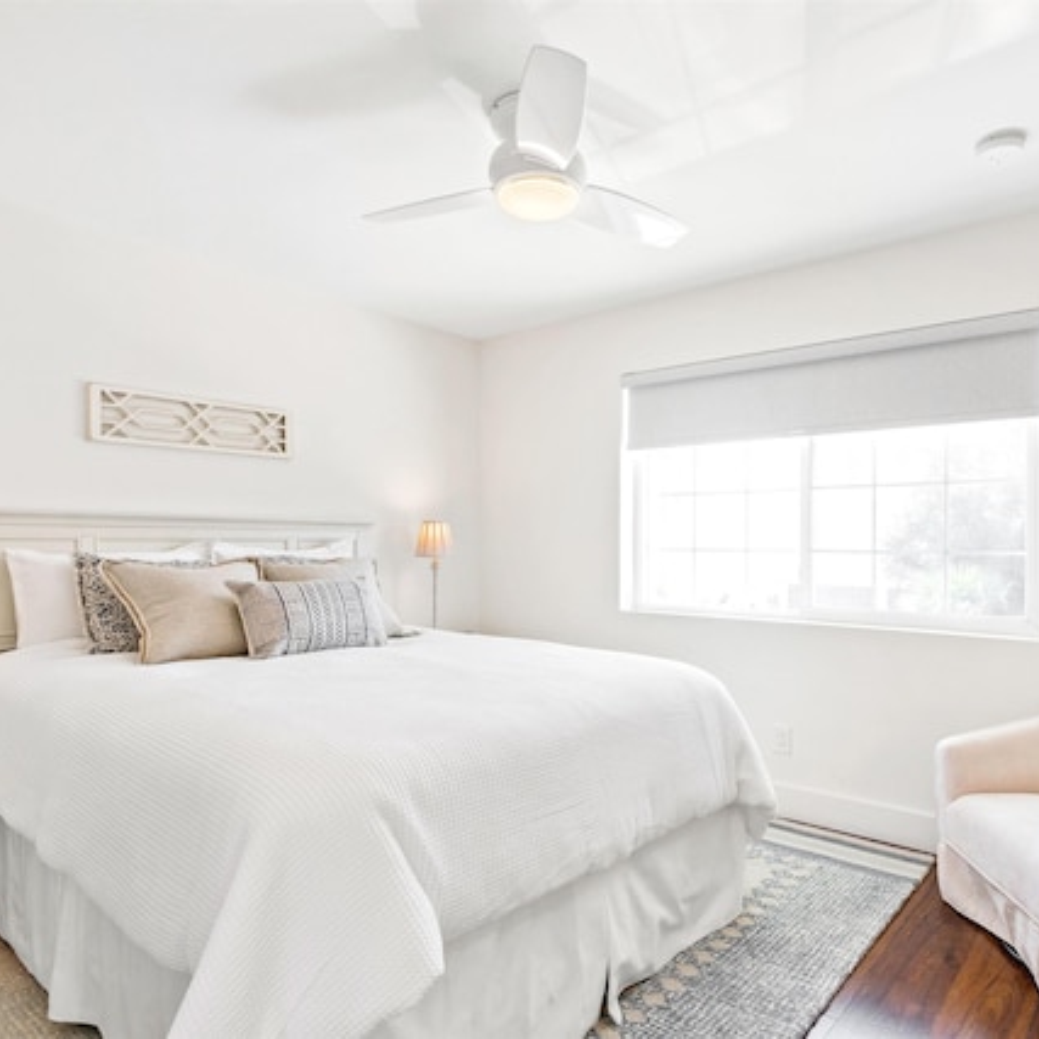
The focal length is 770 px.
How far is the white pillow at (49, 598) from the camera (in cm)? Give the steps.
Edges: (37, 550), (50, 644)
True span ≈ 32.5 cm
Span in the image = √((50 − 37)² + (644 − 550)²) = 95 px
Distance = focal length × true span / span in the image = 770 × 32.5 / 95 = 263.4 cm
